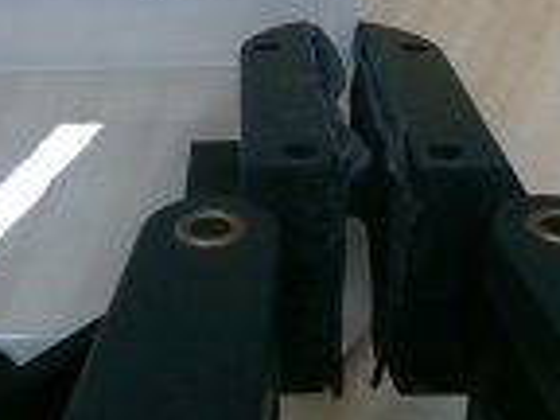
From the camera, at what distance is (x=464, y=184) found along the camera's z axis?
7.2cm

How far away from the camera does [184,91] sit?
105 millimetres

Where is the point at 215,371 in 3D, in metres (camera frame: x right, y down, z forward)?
(-0.004, 0.010, 0.054)

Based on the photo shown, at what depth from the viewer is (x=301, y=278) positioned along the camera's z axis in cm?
7.5

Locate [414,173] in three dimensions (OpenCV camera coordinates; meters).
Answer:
(0.012, -0.003, 0.073)

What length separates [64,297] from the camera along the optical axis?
0.095 meters

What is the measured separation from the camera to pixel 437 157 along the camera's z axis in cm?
7.5

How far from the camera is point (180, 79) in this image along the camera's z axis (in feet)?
0.347

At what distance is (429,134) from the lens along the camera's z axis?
76 mm

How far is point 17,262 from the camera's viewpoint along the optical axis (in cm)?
9.6

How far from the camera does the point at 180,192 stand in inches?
3.94

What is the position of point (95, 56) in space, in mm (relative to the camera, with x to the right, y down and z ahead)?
(-23, -19, 104)
